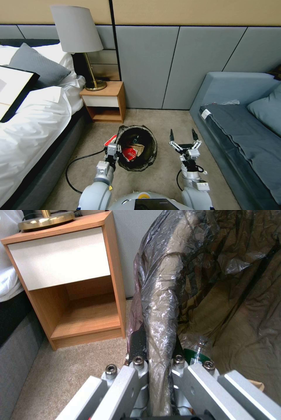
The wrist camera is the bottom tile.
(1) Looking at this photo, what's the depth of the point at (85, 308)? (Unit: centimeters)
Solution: About 83.9 cm.
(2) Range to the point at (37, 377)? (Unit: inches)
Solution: Somewhere near 25.4 in.
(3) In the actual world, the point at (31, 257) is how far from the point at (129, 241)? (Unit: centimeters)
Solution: My estimate is 46.9 cm.
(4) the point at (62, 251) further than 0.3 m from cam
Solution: Yes
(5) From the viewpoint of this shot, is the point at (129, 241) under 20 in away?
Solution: No
